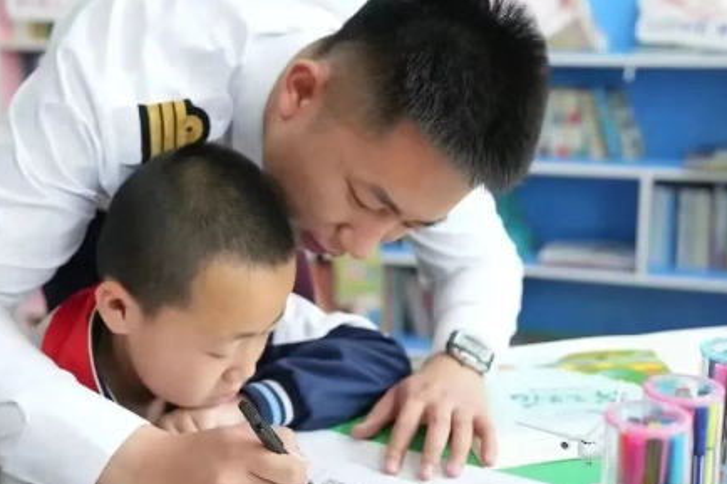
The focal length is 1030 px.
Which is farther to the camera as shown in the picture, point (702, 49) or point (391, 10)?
point (702, 49)

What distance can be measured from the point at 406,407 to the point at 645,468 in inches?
18.0

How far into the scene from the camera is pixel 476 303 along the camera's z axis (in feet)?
4.47

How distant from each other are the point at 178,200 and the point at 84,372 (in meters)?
0.22

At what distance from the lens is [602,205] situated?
10.1 ft

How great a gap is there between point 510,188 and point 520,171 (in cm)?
4

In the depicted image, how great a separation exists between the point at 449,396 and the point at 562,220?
6.88 ft

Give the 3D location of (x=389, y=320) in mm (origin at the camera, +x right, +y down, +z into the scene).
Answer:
(83, 251, 3270)

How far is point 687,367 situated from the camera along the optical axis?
1257 millimetres

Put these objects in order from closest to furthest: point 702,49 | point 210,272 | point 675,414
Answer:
point 675,414, point 210,272, point 702,49

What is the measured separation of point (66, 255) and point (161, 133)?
0.17m

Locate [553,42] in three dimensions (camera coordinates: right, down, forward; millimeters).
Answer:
(533, -558, 2876)

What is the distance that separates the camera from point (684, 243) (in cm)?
293

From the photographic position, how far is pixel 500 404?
119cm

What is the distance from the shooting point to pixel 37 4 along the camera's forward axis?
3.34m

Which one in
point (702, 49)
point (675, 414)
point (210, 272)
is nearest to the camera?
point (675, 414)

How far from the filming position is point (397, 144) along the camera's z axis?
3.44ft

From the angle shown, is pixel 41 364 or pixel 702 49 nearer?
pixel 41 364

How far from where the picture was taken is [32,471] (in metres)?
0.97

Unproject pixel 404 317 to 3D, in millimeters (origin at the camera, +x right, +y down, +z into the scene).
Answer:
(132, 241, 3288)

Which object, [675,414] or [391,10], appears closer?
[675,414]

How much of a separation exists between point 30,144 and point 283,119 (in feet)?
0.89

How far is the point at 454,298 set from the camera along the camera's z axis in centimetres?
138
